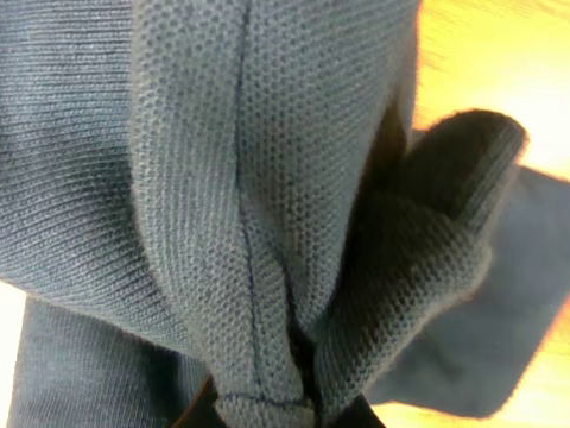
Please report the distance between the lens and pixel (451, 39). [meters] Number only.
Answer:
0.219
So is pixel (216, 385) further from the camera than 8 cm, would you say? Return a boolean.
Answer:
false
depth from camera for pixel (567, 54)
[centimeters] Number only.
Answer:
23.4
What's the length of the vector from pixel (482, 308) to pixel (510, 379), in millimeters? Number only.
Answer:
73
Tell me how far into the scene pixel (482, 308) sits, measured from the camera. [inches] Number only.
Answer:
11.1
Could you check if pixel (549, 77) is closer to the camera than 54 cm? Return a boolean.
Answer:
true
